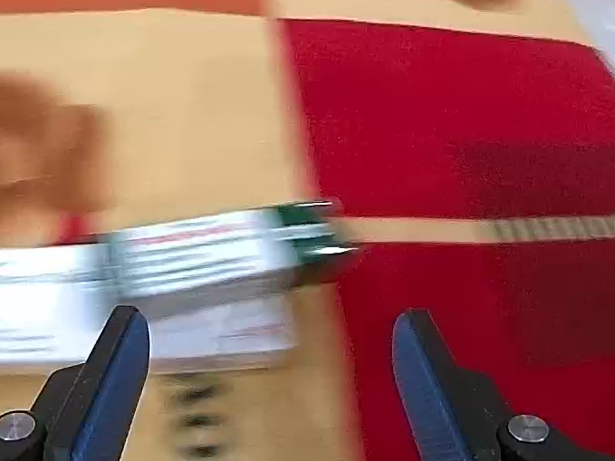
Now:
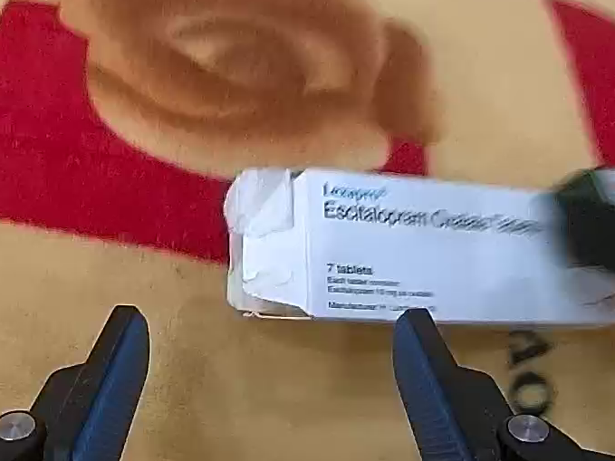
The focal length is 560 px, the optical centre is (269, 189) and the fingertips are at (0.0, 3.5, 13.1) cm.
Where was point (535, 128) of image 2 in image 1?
[227, 171]
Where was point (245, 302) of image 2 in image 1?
out of view
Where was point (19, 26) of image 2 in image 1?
out of view
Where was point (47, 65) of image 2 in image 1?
out of view
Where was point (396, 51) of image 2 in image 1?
[82, 133]
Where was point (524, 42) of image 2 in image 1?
[237, 81]
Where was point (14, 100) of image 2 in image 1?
out of view
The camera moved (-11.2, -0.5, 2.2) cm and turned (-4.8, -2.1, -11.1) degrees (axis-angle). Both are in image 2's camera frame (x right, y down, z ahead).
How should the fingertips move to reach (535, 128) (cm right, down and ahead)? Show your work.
Same point in image 1: (227, 171)
Lens distortion: too large to triangulate
Estimated depth ≈ 20.4 cm
Right of the camera ≈ 10.6 cm
Down from the camera ≈ -2.4 cm
Offset = (right, down, depth) - fingertips = (10.6, -2.4, 20.4) - (0.0, 3.5, 13.1) = (10.6, -5.9, 7.3) cm
Is that point where the fingertips would close? no
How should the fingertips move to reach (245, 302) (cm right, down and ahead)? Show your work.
Same point in image 1: out of view, so can't triangulate
Estimated depth ≈ 13.6 cm
Right of the camera = (x - centre x) · depth / focal length = (245 - 269) · 13.6 / 560 = -0.6 cm
Down from the camera = (y - centre y) · depth / focal length = (302 - 189) · 13.6 / 560 = 2.7 cm
Offset = (right, down, depth) - fingertips = (-0.6, 2.7, 13.6) - (0.0, 3.5, 13.1) = (-0.6, -0.8, 0.5) cm
Is that point where the fingertips would close? maybe
